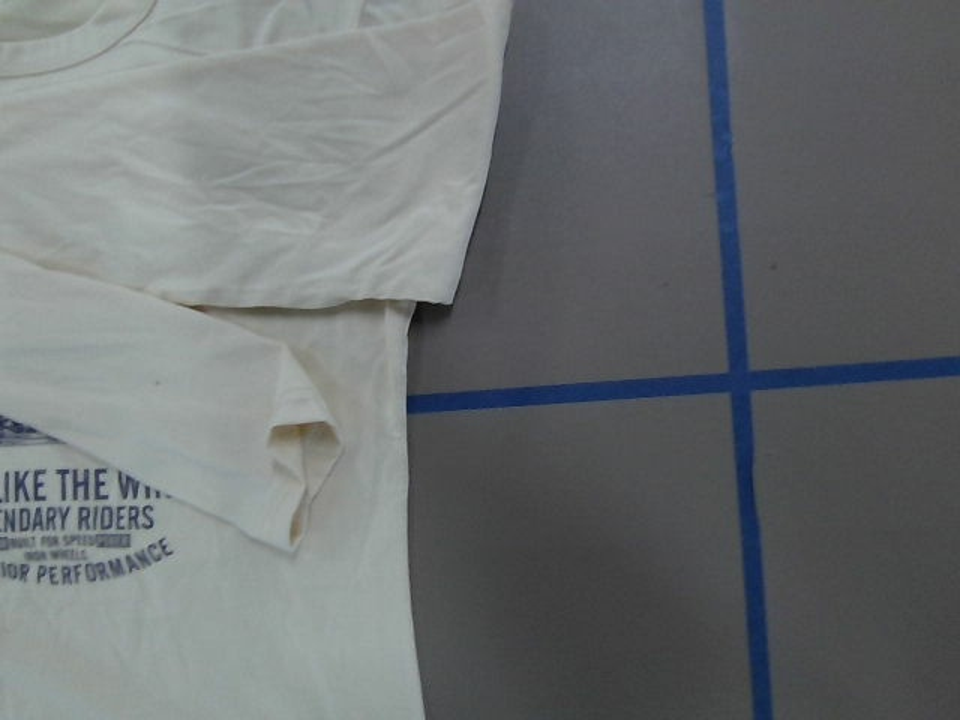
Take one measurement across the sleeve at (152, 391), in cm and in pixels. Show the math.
Real size ≈ 9.4 cm
Opposite edges: (116, 465), (192, 311)
Size in the image = √((192 - 116)² + (465 - 311)²) = 172 px
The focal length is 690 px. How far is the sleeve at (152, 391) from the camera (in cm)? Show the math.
Distance from the camera = focal length · real size / size in the image = 690 · 9.4 / 172 = 37.7 cm
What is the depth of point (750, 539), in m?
0.35
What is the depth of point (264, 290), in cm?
36.1
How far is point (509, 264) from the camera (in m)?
0.36
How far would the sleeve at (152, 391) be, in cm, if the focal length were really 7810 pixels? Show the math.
Distance from the camera = focal length · real size / size in the image = 7810 · 9.4 / 172 = 426.8 cm
